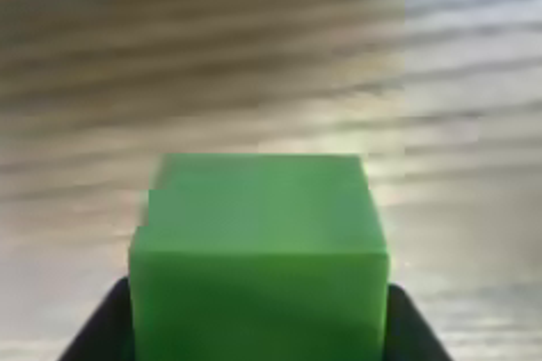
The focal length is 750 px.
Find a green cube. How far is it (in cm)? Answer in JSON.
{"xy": [261, 261], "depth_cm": 7.6}
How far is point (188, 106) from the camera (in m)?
0.17
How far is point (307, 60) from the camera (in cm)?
16.8
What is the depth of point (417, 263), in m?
0.18
